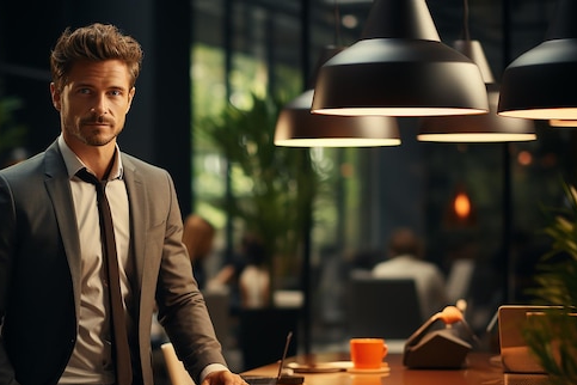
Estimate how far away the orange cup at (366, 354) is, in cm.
416.8
